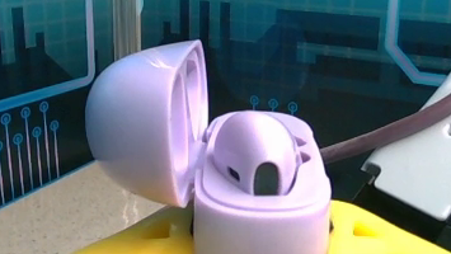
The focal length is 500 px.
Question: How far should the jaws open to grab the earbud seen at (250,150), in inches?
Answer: 0.5 inches

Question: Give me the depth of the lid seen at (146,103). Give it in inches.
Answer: 2.6 inches

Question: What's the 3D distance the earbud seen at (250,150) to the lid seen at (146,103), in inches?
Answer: 0.6 inches

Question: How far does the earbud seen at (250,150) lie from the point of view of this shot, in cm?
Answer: 6.7 centimeters

